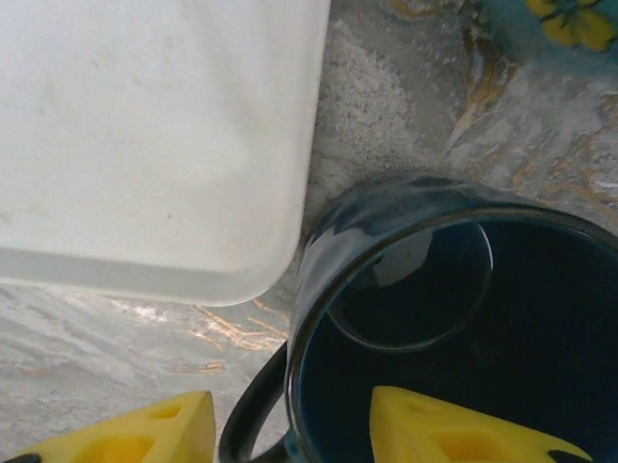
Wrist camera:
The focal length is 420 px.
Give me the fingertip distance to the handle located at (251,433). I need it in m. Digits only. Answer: 0.044
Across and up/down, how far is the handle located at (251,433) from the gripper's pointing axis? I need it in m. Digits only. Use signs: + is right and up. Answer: (-0.013, -0.035)
